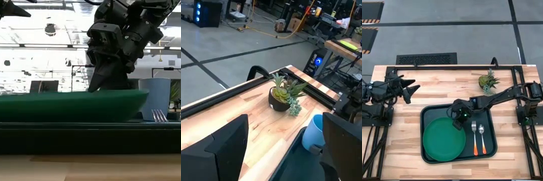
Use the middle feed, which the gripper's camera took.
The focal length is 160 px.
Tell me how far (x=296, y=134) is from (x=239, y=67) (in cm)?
203.9

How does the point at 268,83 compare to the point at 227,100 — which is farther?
the point at 268,83

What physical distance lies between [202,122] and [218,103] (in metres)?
0.097

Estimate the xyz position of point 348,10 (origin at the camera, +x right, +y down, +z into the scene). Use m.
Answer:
(1.943, -2.021, 4.110)

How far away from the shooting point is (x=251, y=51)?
3066 mm

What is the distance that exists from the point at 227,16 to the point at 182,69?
7.932 ft

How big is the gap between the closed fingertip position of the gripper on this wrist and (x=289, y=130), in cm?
46.9

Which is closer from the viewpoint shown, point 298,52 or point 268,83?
point 268,83

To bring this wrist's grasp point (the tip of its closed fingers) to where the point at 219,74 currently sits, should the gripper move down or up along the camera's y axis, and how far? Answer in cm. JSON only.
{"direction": "up", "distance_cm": 22.9}

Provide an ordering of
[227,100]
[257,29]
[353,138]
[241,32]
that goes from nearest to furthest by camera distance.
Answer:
[353,138] → [227,100] → [241,32] → [257,29]

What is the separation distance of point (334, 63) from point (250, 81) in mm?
2705

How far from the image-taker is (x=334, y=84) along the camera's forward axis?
2.662m

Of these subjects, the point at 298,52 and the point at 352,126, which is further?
the point at 298,52

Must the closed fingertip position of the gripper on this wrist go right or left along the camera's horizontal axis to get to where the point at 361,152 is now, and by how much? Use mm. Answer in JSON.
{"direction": "right", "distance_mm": 28}

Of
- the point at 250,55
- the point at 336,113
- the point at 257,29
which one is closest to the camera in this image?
the point at 336,113

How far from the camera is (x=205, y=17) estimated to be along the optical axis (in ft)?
10.291

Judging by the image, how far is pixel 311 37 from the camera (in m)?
4.718

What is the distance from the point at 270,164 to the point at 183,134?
242 millimetres

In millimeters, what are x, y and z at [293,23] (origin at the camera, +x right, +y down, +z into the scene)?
(651, -2007, 4884)

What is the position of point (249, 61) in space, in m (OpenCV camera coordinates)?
(-0.372, -0.478, 2.701)

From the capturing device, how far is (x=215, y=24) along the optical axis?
3361mm

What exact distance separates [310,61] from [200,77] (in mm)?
1740

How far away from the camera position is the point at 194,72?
2.025 metres

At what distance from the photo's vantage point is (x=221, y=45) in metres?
2.822

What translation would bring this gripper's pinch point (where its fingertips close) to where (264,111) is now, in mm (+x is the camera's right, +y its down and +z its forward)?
(-34, 58, 483)

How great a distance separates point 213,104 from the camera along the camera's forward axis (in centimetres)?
52.9

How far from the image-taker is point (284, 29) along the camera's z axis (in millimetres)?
4717
